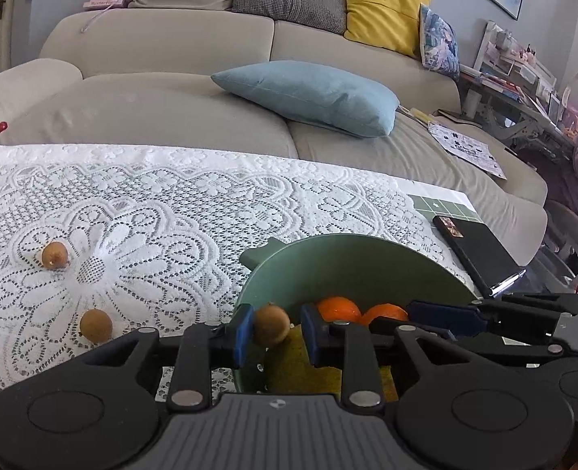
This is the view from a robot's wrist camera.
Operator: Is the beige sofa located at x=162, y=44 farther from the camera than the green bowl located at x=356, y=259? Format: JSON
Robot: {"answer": true}
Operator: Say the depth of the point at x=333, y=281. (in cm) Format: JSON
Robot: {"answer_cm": 23.5}
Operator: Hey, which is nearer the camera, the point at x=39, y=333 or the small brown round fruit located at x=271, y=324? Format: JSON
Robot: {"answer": "small brown round fruit located at x=271, y=324"}
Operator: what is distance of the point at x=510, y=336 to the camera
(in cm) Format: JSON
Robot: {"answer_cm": 13.1}
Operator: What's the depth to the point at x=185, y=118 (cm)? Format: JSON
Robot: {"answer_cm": 56.3}
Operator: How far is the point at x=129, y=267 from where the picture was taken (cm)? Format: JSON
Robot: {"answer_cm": 25.6}
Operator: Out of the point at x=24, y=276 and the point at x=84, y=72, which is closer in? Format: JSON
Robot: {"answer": "point at x=24, y=276"}
